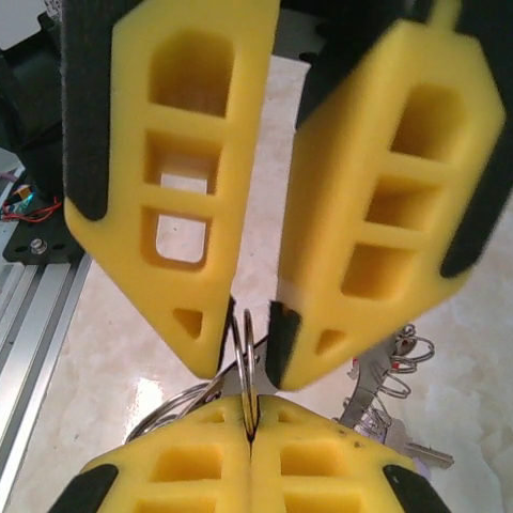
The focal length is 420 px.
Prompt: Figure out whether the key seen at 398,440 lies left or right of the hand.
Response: Right

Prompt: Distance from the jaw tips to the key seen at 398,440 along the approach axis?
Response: Approximately 93 mm

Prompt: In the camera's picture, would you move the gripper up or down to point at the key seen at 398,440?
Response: Down

